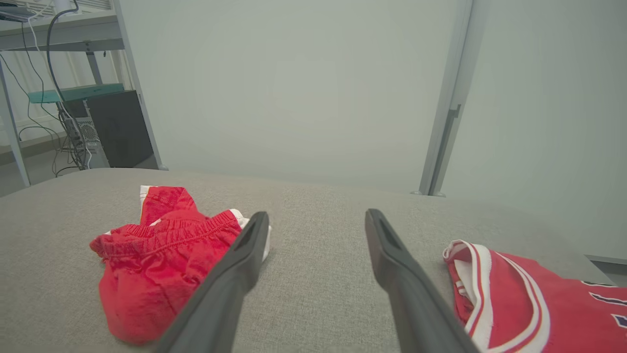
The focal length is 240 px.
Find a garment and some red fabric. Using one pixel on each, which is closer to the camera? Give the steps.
Garment: at (527, 310), depth ≈ 19.6 cm
Red fabric: at (162, 256), depth ≈ 22.6 cm
Comparison: 19.6 < 22.6
Closer: garment
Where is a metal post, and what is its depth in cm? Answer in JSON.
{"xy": [94, 66], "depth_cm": 155.1}
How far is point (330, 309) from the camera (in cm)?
22.9
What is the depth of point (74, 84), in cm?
226.1
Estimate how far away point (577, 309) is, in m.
0.19
